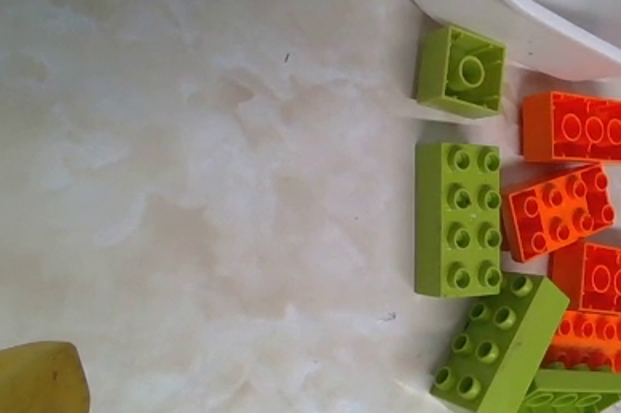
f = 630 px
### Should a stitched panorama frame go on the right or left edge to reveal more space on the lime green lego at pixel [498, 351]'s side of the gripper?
right

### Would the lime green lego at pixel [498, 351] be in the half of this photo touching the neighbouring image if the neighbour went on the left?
no

